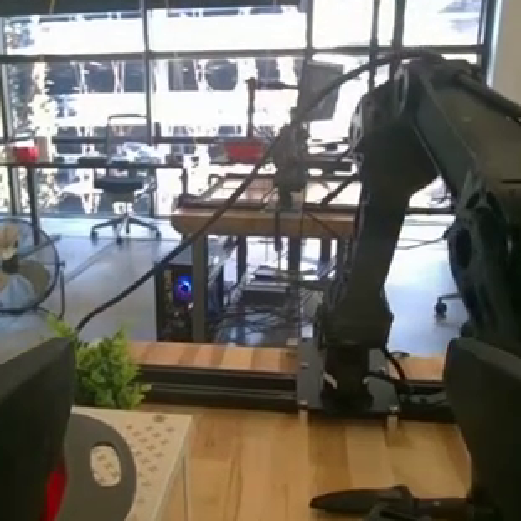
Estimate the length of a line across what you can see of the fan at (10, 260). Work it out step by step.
Physical size ≈ 58.5 cm
Edge pixels: (10, 218), (10, 314)
Apparent size = 314 - 218 = 96 px
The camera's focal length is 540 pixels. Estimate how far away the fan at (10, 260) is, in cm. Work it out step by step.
Distance = focal length · physical size / apparent size = 540 · 58.5 / 96 = 329.1 cm
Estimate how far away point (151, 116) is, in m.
4.52
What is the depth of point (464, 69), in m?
0.35
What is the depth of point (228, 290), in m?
2.84
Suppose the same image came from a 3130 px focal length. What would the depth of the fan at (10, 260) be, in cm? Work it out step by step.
Distance = focal length · physical size / apparent size = 3130 · 58.5 / 96 = 1907.3 cm
